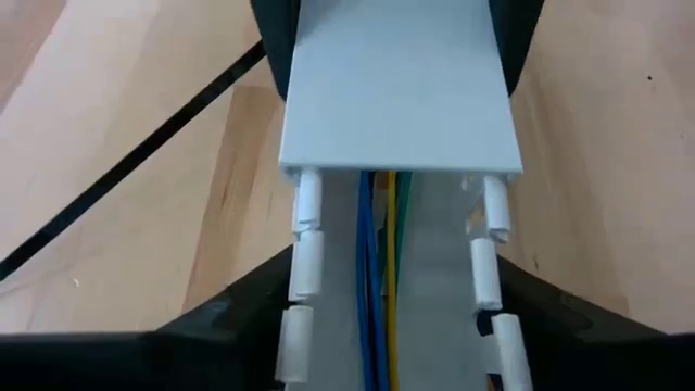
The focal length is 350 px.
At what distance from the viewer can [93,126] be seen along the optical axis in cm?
15.0

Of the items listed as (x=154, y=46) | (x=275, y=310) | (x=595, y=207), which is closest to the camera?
(x=275, y=310)

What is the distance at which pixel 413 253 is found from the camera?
11.4cm

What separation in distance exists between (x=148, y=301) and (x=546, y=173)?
15.8 cm

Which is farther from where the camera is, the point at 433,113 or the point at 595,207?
the point at 595,207

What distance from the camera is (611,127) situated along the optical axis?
0.150 meters

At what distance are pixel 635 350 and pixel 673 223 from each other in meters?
0.121

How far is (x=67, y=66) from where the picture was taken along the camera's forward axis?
16.4cm

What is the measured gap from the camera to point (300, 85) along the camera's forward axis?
0.276ft

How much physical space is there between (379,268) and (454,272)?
0.083 feet

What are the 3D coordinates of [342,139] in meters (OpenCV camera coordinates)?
(-0.002, -0.013, 0.079)

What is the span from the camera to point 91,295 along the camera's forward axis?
121 millimetres

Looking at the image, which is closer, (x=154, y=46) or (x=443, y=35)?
(x=443, y=35)

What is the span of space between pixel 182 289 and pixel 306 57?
0.090m

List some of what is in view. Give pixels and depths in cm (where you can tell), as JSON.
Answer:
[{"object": "ziptie", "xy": [129, 163], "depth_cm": 14.2}, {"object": "cables", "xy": [374, 284]}]

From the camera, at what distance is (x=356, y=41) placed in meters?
0.089

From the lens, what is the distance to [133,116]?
15.2 cm

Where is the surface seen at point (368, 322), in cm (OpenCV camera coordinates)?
(0.5, 3.7, 10.5)
